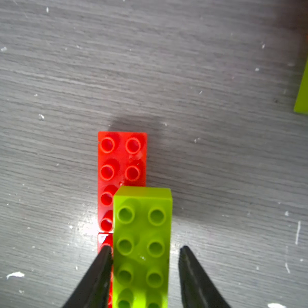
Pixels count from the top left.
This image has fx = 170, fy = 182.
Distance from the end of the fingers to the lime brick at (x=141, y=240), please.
Close to 0.8 inches.
